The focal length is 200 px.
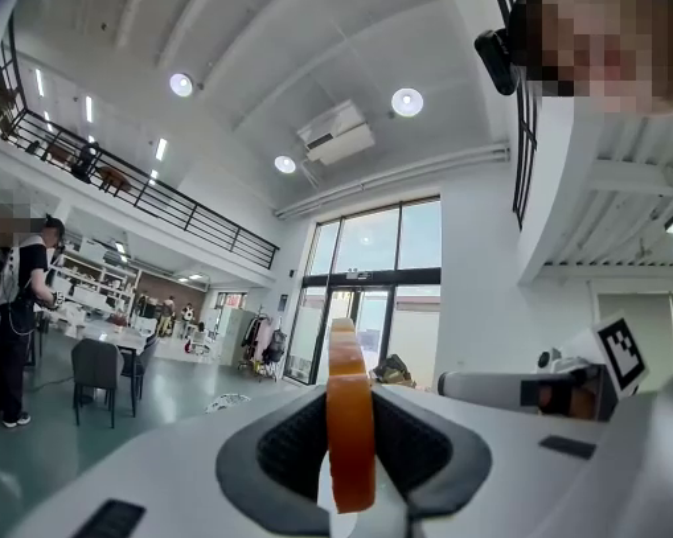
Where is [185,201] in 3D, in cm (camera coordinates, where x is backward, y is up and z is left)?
(-417.0, 171.1, 365.8)

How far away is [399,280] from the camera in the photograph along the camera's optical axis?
3.771 meters

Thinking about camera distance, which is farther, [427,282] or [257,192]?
[257,192]

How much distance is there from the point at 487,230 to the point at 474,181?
112.4cm

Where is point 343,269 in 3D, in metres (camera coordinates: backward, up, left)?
(-4.774, 0.003, -0.158)

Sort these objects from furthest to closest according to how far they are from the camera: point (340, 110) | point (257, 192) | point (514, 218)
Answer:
point (257, 192) > point (340, 110) > point (514, 218)

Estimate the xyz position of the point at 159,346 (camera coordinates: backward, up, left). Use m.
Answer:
(-4.733, -2.277, 5.518)

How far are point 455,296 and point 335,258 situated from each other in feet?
9.833

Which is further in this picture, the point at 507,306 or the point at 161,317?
the point at 161,317

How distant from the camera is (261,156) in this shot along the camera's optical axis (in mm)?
5612

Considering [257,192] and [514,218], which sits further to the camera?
[257,192]

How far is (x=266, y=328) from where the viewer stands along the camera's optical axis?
4535 millimetres

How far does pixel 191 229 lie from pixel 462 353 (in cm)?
608.7

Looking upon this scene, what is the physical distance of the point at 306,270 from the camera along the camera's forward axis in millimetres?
5474

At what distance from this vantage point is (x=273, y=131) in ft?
15.742

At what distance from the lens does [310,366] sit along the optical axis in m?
4.257

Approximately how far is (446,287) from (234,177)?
5.852m

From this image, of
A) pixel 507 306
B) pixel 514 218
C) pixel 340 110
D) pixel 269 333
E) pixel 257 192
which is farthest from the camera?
pixel 257 192

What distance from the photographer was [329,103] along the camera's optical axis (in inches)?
154.08

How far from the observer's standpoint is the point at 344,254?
4.929m

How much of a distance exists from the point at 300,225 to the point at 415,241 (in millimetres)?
3500

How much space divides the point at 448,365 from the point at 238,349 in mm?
5095

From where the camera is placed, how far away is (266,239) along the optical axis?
594.2cm
